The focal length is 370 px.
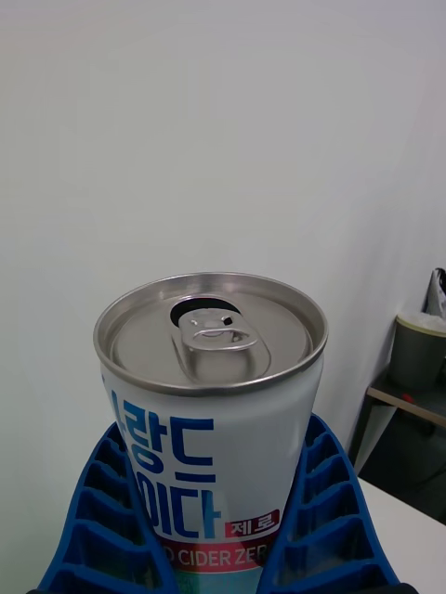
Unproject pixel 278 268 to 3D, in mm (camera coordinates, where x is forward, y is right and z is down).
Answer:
(472, 73, -39)

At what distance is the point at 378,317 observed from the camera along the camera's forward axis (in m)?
1.04

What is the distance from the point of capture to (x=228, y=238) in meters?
0.37

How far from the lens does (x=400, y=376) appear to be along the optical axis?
1.31 metres

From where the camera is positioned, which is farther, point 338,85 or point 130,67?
point 338,85

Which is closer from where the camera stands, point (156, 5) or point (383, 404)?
point (156, 5)

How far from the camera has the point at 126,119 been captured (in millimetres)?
243

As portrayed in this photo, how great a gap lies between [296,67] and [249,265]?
21.2cm

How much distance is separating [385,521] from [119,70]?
692mm

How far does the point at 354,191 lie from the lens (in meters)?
0.60

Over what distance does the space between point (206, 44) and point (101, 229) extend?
6.51 inches

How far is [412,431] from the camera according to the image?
7.185 feet

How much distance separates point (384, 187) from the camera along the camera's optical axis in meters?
0.71

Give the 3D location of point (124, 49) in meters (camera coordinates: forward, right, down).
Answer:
(0.227, -0.061, -0.157)

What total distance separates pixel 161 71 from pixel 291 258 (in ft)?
0.97

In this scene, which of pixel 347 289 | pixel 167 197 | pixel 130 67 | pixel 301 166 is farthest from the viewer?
pixel 347 289

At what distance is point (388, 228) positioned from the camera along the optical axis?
0.82 metres

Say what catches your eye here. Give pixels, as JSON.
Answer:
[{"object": "can", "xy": [212, 409]}]
